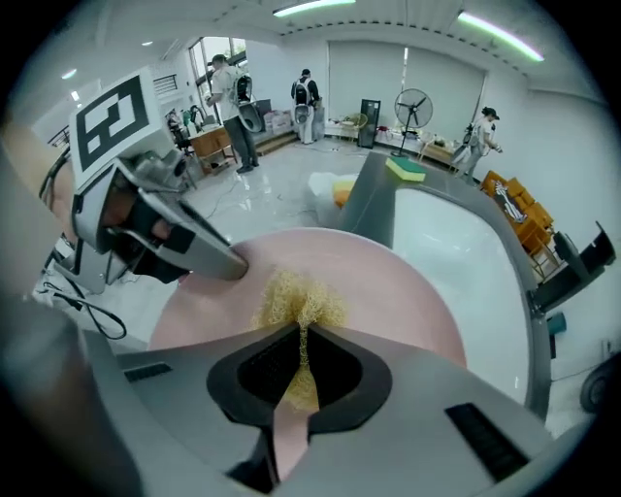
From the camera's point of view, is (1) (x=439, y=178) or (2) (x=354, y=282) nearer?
(2) (x=354, y=282)

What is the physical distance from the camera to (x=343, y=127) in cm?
273.4

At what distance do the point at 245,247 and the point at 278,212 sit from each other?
4.473 feet

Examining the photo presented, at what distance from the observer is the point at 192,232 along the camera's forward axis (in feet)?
0.27

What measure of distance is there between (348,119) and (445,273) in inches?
155.24

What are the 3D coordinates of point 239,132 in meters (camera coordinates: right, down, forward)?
(-1.018, -1.691, 1.677)

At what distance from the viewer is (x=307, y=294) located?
119 mm

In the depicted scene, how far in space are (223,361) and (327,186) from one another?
119.8 centimetres

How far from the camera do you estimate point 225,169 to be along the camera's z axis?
225.1 cm

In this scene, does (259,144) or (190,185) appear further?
(259,144)

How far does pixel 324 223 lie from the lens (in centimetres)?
113.4

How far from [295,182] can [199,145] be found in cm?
182.3

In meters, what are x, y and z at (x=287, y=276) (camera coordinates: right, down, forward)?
(-0.020, 0.025, 0.131)

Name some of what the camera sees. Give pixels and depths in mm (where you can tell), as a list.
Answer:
- pink plate (389, 281): 117 mm
- yellow mesh sponge (297, 299)

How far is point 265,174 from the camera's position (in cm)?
196.1

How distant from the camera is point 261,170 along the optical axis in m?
2.06

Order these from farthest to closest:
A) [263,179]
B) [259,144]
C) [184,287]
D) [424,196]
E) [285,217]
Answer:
[259,144] → [263,179] → [285,217] → [424,196] → [184,287]

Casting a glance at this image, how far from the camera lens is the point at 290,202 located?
4.965 feet
